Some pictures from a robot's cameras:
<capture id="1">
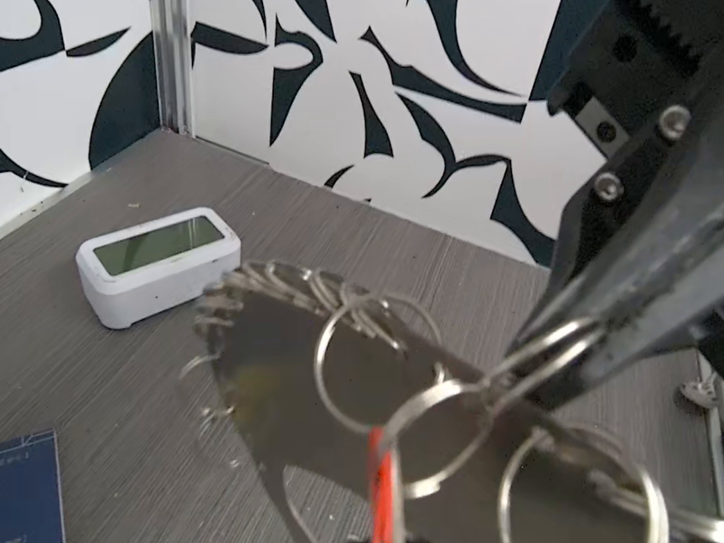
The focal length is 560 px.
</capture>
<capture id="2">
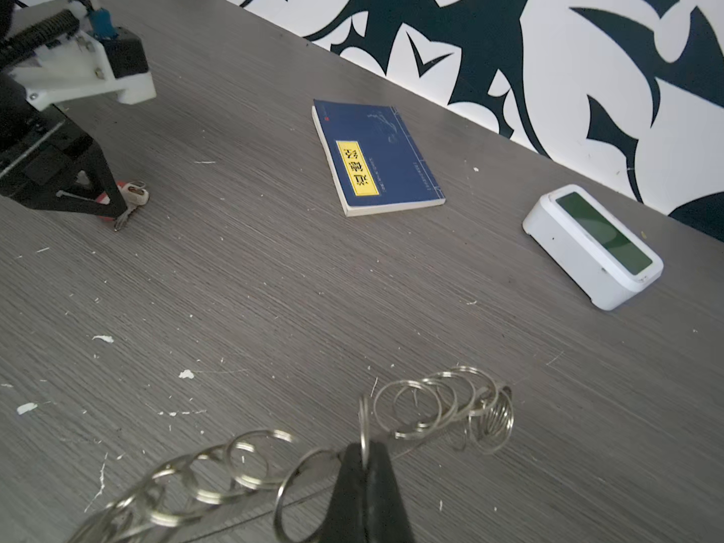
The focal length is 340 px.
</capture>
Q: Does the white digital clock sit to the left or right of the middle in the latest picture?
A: right
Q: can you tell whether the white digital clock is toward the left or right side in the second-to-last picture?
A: left
